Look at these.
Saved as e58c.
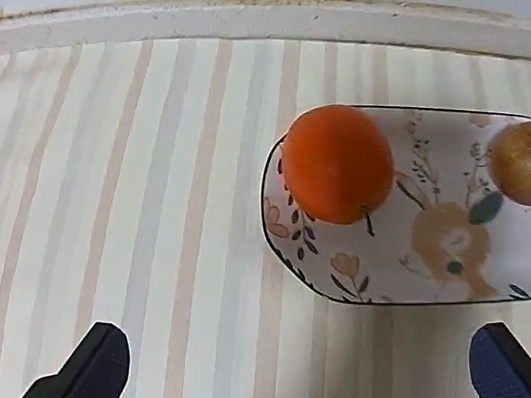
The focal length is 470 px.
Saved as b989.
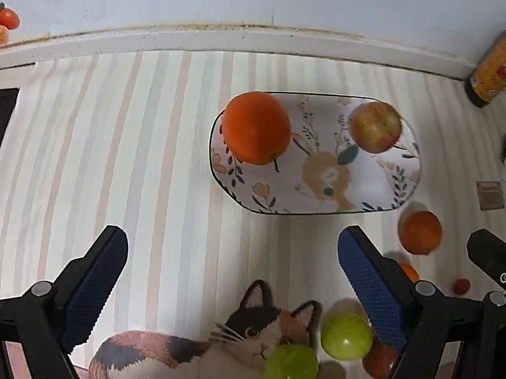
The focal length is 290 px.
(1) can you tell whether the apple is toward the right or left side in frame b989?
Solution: right
